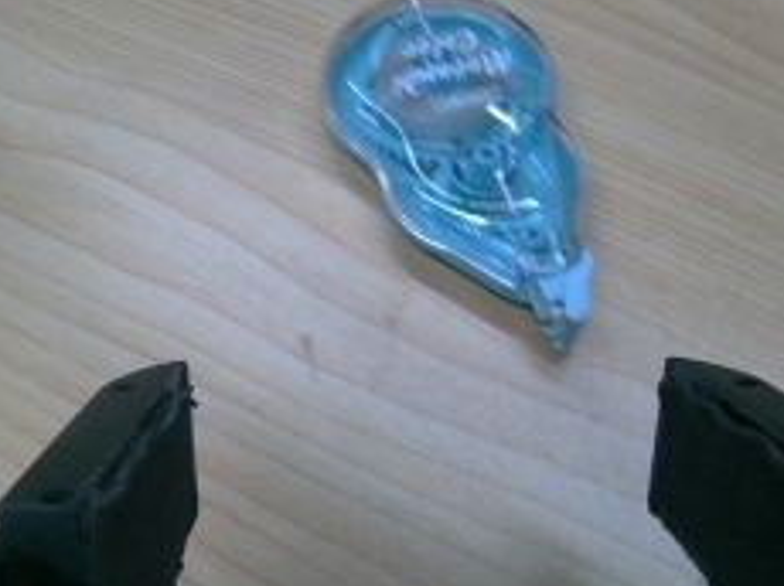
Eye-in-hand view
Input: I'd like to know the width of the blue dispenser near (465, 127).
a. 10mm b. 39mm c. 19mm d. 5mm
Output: b.
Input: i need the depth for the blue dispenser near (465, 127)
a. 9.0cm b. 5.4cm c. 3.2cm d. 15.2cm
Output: d.
